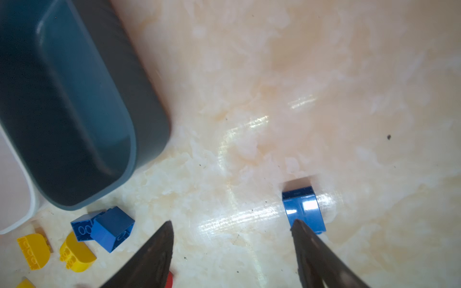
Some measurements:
Q1. If the gripper moved sideways into the small blue plastic brick at pixel (112, 225), which side of the gripper, left or right, would lead into the contact, as the camera sees it?
[1] left [2] right
A1. 1

Q2. If the dark blue-grey rounded-rectangle plastic tub at pixel (84, 119) were nudged toward the picture's centre line, which way would it travel, left or right?
[1] right [2] left
A2. 1

